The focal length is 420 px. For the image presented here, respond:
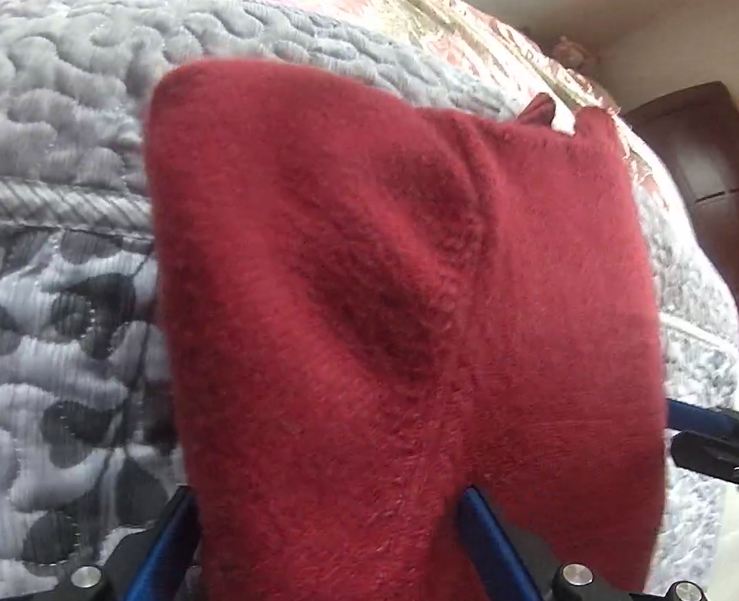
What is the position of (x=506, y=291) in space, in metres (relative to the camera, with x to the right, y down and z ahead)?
(0.045, -0.004, 0.136)

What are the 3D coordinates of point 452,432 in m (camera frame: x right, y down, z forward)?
(0.024, 0.037, 0.115)

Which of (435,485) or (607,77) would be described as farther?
(607,77)

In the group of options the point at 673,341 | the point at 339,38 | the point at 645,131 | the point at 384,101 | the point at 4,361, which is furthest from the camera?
the point at 645,131

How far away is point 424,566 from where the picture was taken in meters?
0.10

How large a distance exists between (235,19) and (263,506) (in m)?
0.21

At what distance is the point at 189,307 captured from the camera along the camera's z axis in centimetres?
9.1

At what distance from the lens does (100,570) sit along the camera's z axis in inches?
2.30

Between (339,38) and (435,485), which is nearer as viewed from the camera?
(435,485)

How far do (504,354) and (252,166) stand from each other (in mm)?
94

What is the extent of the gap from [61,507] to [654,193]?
4.335 feet

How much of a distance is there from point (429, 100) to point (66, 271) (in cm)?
18.4

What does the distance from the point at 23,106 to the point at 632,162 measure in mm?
1299

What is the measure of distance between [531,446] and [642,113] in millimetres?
1719

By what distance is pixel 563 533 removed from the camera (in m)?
0.13

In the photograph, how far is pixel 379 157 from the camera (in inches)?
4.78

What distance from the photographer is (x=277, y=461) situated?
9.0 centimetres

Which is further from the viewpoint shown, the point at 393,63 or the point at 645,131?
the point at 645,131

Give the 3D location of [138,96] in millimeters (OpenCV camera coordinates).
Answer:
(-84, -83, 132)

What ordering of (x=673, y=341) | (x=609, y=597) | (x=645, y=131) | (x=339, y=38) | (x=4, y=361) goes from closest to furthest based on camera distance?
(x=609, y=597)
(x=4, y=361)
(x=339, y=38)
(x=673, y=341)
(x=645, y=131)

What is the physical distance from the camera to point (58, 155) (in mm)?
110

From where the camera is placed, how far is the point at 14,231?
0.10 metres

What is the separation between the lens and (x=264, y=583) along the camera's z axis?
81 millimetres
